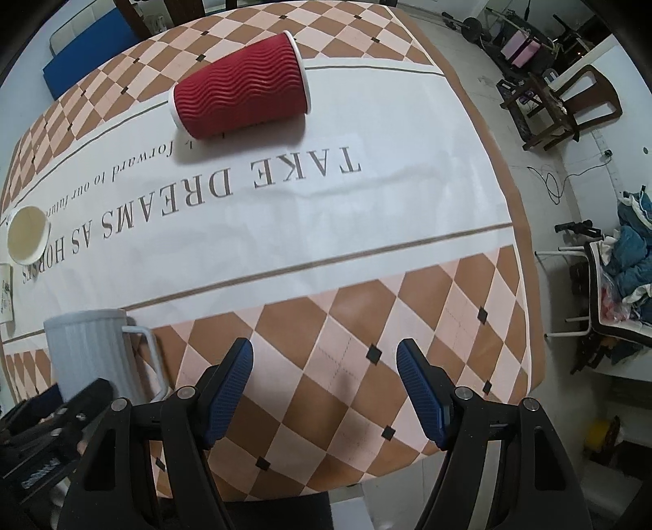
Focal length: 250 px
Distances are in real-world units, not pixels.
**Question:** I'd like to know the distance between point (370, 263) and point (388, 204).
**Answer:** 56 millimetres.

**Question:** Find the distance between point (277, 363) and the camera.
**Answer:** 189 millimetres.

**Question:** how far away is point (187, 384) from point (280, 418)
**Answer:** 85 millimetres.

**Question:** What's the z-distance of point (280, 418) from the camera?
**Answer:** 185 millimetres.

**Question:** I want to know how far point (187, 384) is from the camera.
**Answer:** 179 millimetres.

